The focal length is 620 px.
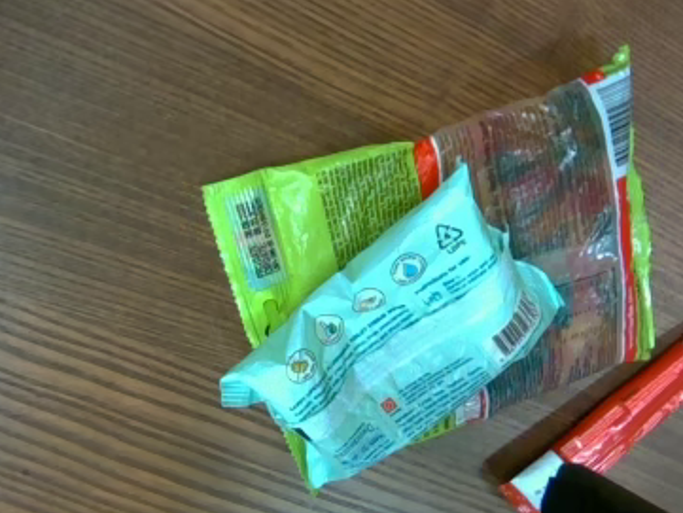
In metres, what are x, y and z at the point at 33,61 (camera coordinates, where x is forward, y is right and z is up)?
(0.204, -0.108, 0.069)

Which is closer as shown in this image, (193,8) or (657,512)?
(657,512)

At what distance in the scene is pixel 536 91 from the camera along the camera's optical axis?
0.890ft

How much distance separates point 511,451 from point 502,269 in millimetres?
126

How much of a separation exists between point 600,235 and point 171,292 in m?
0.174

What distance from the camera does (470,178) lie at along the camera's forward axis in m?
0.226

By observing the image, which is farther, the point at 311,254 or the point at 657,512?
the point at 311,254

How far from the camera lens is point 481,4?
25.5 centimetres

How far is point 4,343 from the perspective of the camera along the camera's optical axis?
222 mm

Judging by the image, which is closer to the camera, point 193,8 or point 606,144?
point 193,8

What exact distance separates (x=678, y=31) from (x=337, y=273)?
7.19 inches

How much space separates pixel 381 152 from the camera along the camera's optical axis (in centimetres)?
23.9

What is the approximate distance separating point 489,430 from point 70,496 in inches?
7.70

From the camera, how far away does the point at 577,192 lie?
0.845 ft

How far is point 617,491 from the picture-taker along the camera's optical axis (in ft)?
0.285

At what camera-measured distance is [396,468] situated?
294mm

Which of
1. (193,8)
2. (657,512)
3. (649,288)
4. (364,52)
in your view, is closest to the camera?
(657,512)

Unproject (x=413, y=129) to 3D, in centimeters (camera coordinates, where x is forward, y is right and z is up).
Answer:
(25.7, 2.7, 5.1)

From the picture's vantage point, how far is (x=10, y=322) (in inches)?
8.71

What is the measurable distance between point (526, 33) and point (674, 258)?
0.132m

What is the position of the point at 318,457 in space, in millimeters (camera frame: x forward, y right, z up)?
(252, -10, -83)

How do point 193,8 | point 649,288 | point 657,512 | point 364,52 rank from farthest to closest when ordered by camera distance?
point 649,288
point 364,52
point 193,8
point 657,512

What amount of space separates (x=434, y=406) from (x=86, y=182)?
160 mm
